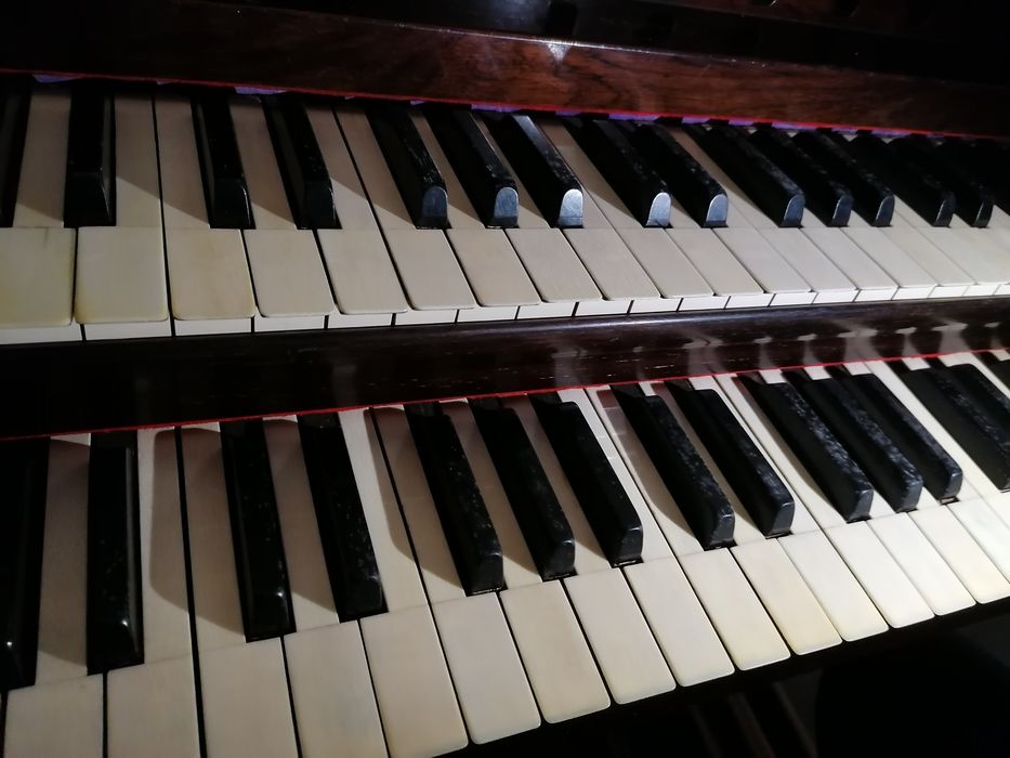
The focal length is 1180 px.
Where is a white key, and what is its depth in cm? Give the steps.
Pixel: (453, 610)
Edge pixels: (381, 408), (511, 733)
Span in the image = √((511 − 381)² + (733 − 408)²) = 350 px
Physical span ≈ 11.1 cm
Distance = focal length × physical span / span in the image = 1180 × 11.1 / 350 = 37.4 cm
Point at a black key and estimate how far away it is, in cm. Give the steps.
Pixel: (115, 553)
Edge pixels: (113, 432), (115, 666)
Span in the image = √((115 − 113)² + (666 − 432)²) = 234 px
Physical span ≈ 6.9 cm
Distance = focal length × physical span / span in the image = 1180 × 6.9 / 234 = 34.8 cm
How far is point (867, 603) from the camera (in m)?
0.426
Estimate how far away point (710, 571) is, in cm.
41.4
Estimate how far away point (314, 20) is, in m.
0.402
